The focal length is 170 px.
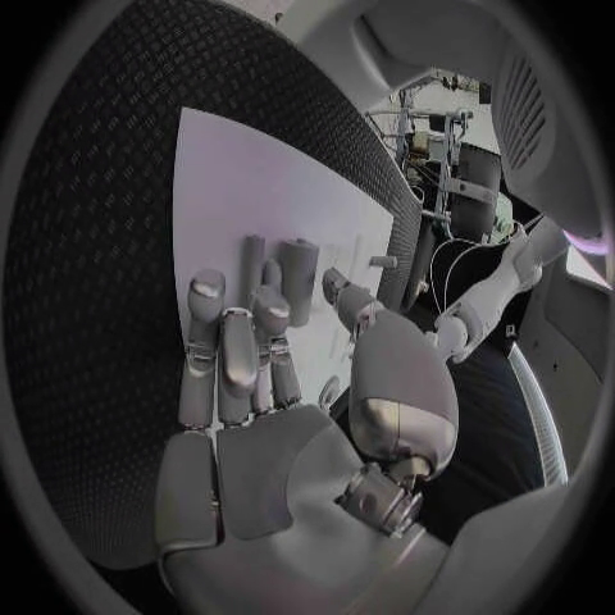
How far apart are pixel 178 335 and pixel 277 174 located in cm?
12.8

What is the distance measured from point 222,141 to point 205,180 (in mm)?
24

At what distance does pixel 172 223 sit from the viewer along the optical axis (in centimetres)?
8.5

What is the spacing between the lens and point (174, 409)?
0.391 feet

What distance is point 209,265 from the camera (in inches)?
4.30

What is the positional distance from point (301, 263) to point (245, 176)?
0.069 m

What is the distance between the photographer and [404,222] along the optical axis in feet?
1.345

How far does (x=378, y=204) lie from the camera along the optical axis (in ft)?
0.864

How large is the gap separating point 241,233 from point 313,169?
3.49 inches

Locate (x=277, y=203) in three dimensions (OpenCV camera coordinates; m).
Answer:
(-0.021, -0.069, 0.133)

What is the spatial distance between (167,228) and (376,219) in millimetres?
294

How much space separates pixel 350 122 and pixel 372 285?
9.72 inches

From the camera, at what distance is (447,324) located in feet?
1.120

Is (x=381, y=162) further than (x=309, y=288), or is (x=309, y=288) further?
(x=381, y=162)

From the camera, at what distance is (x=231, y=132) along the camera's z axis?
0.088 meters

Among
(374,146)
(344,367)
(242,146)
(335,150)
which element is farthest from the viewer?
(344,367)

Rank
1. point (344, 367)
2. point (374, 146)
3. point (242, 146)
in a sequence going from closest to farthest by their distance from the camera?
point (242, 146) → point (374, 146) → point (344, 367)

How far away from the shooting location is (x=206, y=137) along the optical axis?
0.079m

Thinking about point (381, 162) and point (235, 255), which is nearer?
point (235, 255)

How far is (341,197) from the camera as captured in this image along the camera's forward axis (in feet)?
0.614

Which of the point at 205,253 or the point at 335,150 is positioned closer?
the point at 205,253

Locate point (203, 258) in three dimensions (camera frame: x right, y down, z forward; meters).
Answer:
(-0.069, -0.026, 0.104)

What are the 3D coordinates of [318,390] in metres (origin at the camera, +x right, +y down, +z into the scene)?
(0.030, 0.129, 0.313)
